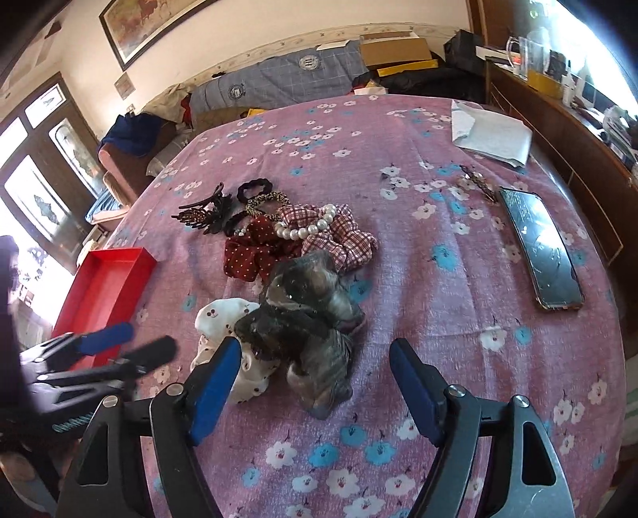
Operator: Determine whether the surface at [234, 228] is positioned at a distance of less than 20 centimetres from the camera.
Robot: nope
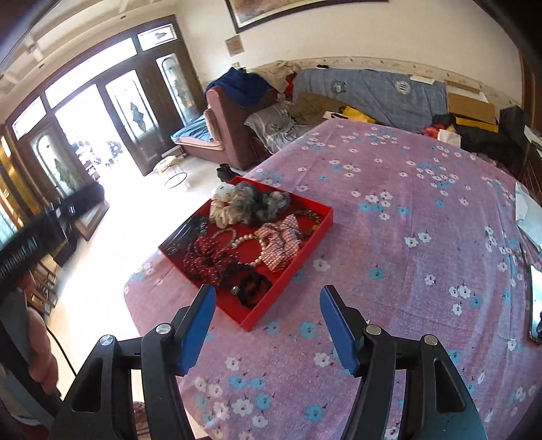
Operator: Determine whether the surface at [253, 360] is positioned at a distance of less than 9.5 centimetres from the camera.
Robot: nope
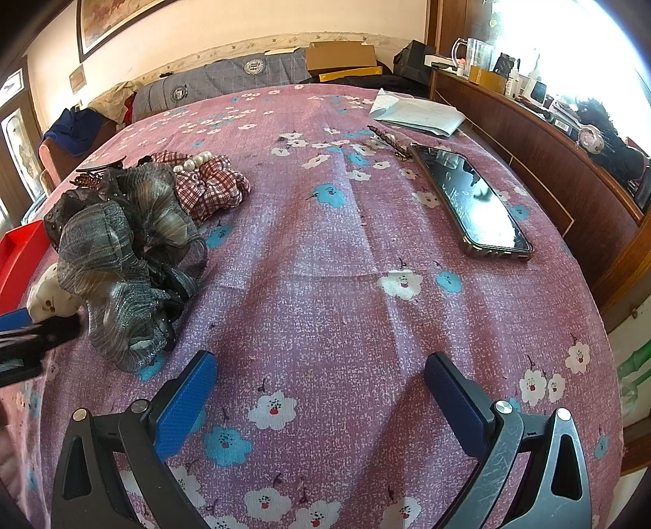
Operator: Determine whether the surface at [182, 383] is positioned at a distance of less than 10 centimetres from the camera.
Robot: yep
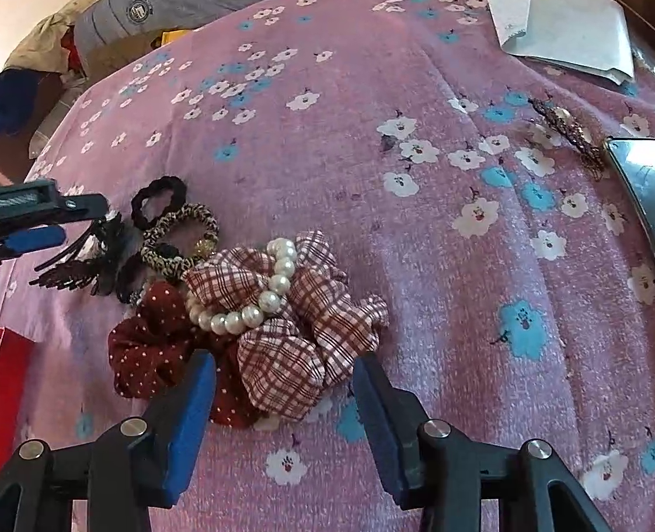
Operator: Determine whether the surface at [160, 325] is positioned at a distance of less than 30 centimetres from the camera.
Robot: yep
